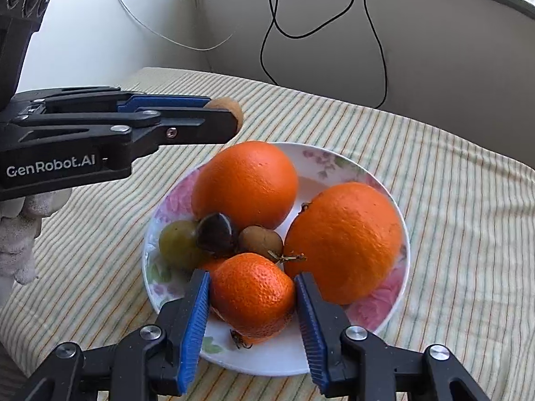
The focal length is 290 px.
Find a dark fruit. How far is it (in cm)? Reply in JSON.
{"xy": [217, 233], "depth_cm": 16.1}
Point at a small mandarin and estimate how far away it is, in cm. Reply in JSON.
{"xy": [252, 295], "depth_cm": 10.6}
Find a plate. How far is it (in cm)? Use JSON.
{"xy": [274, 358], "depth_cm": 13.5}
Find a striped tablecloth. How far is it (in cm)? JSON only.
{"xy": [478, 262], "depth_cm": 17.3}
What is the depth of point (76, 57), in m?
0.367
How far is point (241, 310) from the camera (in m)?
0.105
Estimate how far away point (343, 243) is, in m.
0.132
